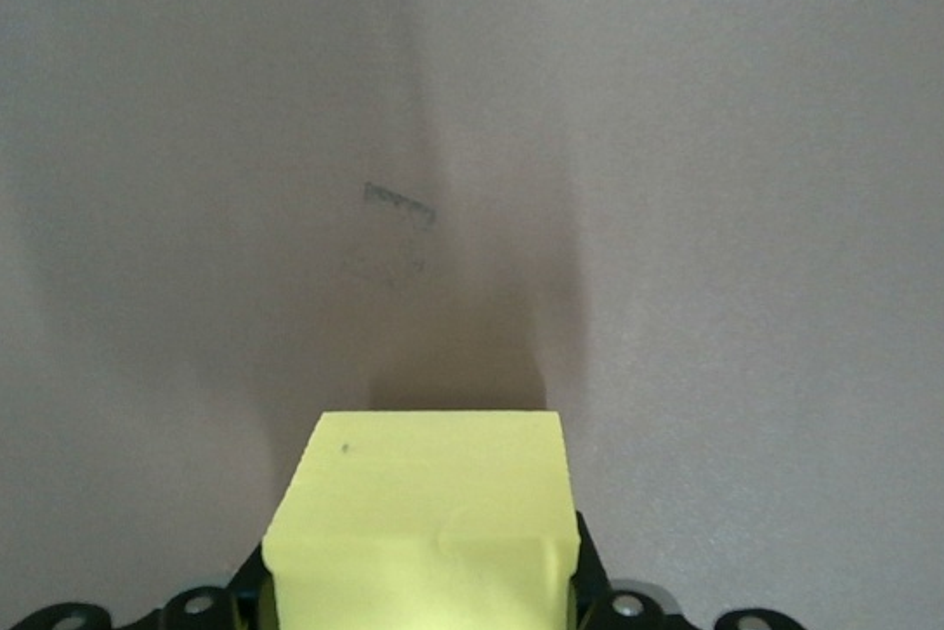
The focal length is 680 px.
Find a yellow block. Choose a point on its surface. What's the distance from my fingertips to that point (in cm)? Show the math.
Where the fingertips would meet: pixel (431, 567), depth ≈ 16.4 cm
Yellow block: pixel (420, 540), depth ≈ 12.3 cm
Ahead = object depth - fingertip depth = 12.3 - 16.4 = -4.1 cm
Right of the fingertips ≈ 0.1 cm
Down from the fingertips ≈ -2.1 cm
Straight-line distance = √(ahead² + right² + down²) = √((-4.1)² + 0.1² + (-2.1)²) = 4.6 cm
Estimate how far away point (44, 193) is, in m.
0.180
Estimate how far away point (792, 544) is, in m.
0.190
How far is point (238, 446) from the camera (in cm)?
19.2
